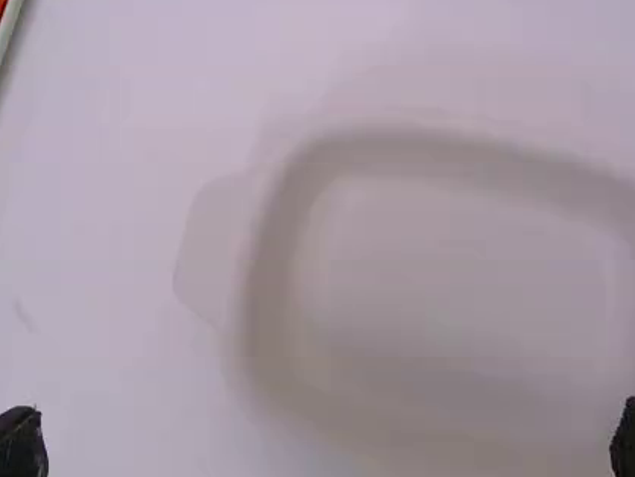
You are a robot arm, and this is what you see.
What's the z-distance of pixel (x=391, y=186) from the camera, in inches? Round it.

It's roughly 11 in from the lens.

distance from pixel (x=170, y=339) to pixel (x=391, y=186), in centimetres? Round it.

Just about 12 cm.

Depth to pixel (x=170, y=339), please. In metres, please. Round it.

I'd estimate 0.28 m.

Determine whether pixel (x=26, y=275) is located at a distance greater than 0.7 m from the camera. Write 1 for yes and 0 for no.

0

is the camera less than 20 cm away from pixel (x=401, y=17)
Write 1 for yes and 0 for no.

0

